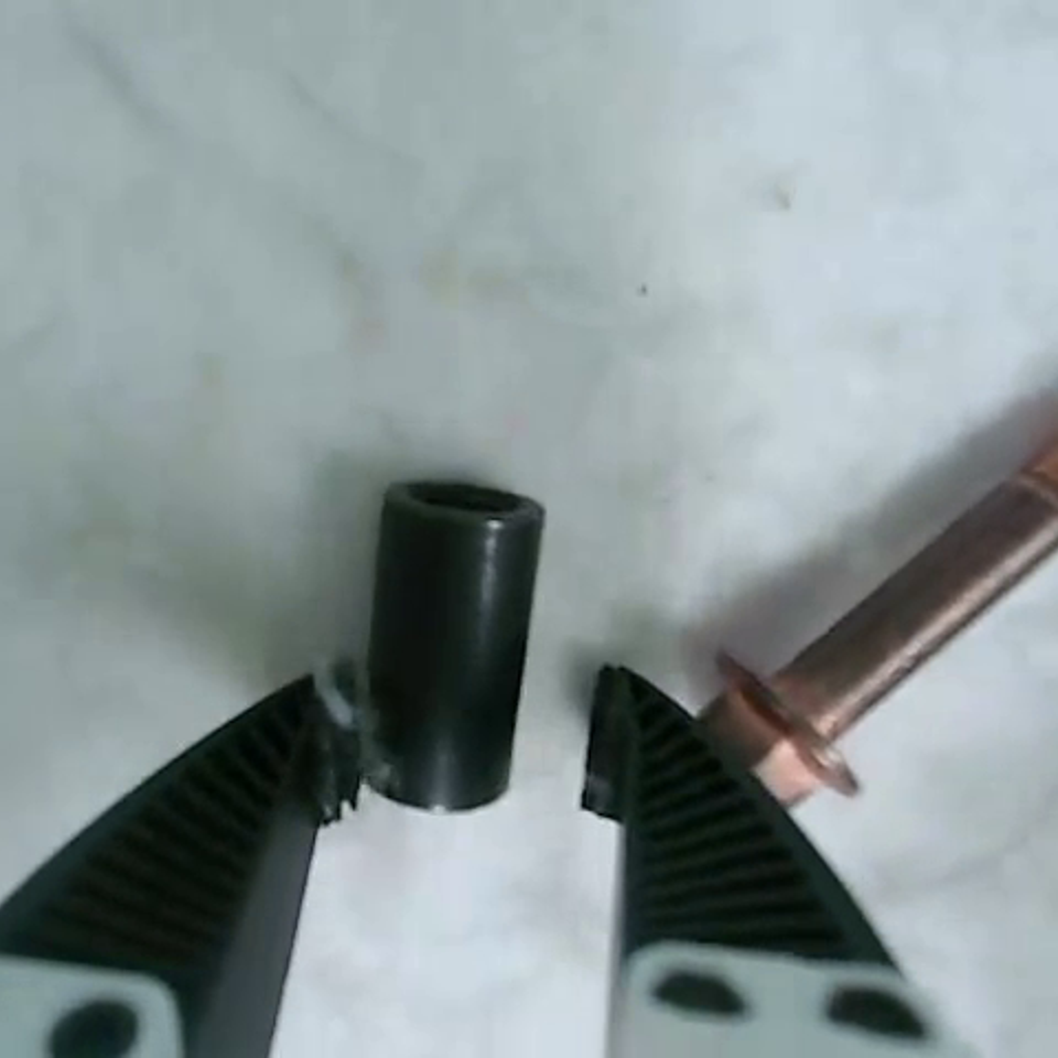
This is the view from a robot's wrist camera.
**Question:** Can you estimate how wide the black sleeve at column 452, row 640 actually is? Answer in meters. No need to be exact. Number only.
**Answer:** 0.02

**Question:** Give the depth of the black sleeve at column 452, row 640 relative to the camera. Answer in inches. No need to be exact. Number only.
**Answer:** 4

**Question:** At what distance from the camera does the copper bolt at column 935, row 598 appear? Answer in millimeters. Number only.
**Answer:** 109

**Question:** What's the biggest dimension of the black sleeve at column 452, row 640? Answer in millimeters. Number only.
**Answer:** 38

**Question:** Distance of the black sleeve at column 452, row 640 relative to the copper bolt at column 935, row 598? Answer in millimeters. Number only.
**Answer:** 53

